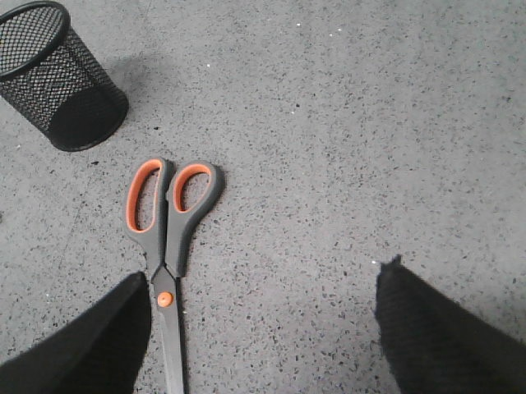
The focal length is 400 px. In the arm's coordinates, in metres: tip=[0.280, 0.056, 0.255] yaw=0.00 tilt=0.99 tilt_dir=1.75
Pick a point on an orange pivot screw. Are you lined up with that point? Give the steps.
Orange pivot screw: at (165, 299)
Going straight down, the gripper lands at: (334, 378)
Error right in the image ≈ -0.103 m
Error up in the image ≈ 0.054 m
Image right, in the arm's axes = (cos(yaw), sin(yaw)) = (cos(0.00), sin(0.00)) = (1.000, 0.000)
Image up, in the arm's axes = (-sin(yaw), cos(yaw)) = (0.000, 1.000)
Move = error right × image right + error up × image up = -0.103 × (1.000, 0.000) + 0.054 × (0.000, 1.000) = (-0.103, 0.054) m
Target = tip + move = (0.280, 0.056) + (-0.103, 0.054) = (0.177, 0.110) m
Length of the move = √((-0.103)² + 0.054²) = 0.116 m
Lined up (within 0.02 m)? 0.116 ≥ 0.02, so no
